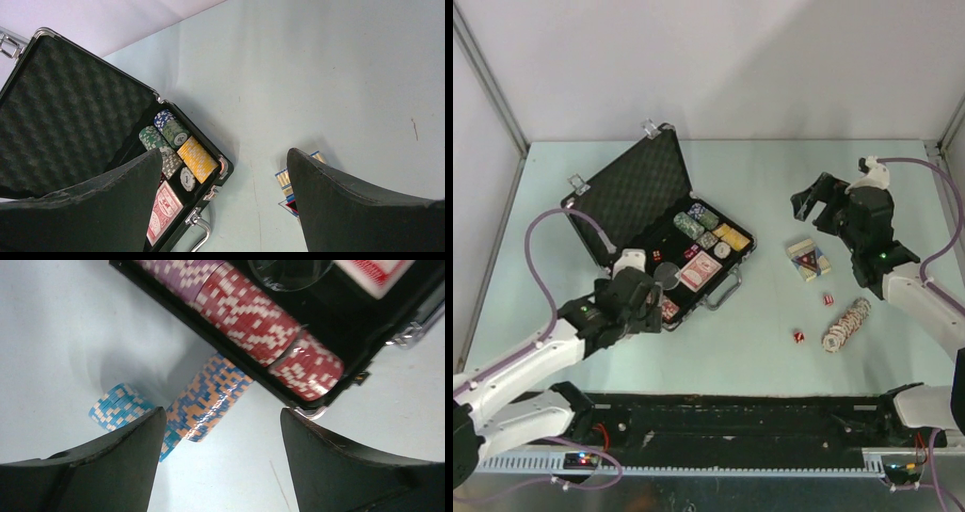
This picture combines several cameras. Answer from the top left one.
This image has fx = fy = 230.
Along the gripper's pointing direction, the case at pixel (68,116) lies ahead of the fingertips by 17.9 centimetres.
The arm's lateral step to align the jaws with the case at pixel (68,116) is 26.9 centimetres left.
